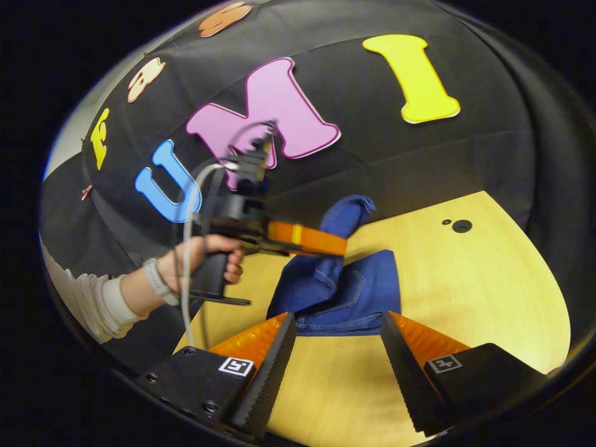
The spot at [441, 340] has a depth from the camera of seven centimetres.
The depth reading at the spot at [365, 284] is thirty-seven centimetres.
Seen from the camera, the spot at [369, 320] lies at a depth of twenty-nine centimetres.
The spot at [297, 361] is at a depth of thirty-two centimetres.
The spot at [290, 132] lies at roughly forty-five centimetres from the camera.
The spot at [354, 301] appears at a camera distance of thirty-six centimetres.
